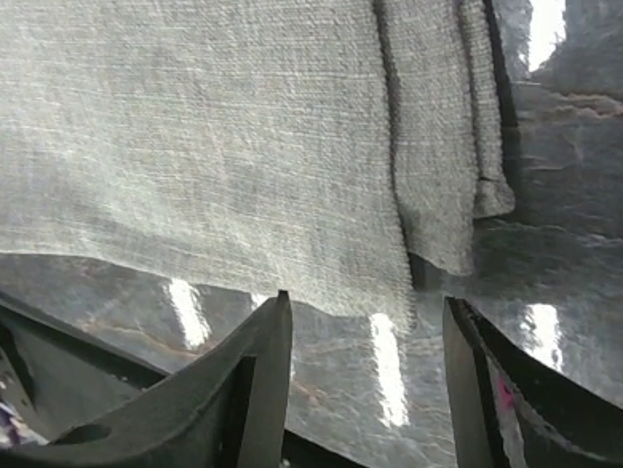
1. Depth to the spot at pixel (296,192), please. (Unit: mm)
approximately 164 millimetres
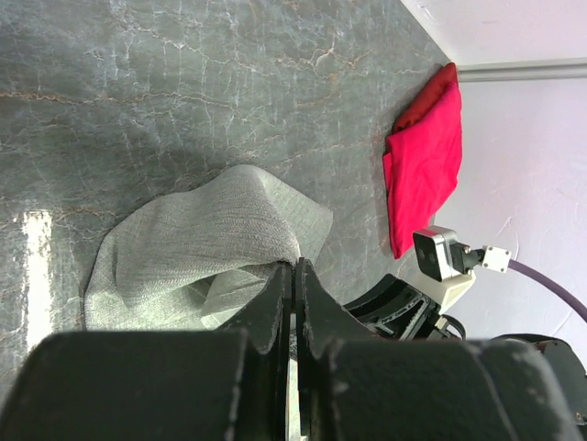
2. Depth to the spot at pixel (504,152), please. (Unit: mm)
approximately 732 millimetres
